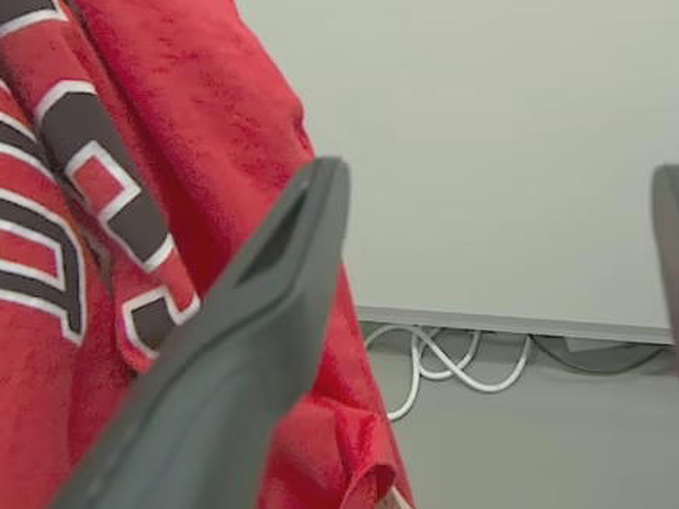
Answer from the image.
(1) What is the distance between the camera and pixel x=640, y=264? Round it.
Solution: ~77 cm
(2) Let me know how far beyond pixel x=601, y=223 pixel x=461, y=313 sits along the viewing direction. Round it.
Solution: ~12 cm
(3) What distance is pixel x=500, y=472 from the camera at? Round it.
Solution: ~79 cm
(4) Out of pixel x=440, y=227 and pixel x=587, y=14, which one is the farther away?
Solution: pixel x=440, y=227
